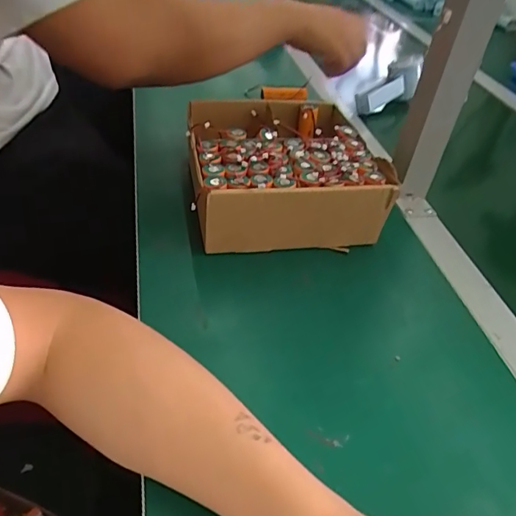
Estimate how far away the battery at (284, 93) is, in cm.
69.8
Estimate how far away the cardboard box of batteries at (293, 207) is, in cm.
51.6
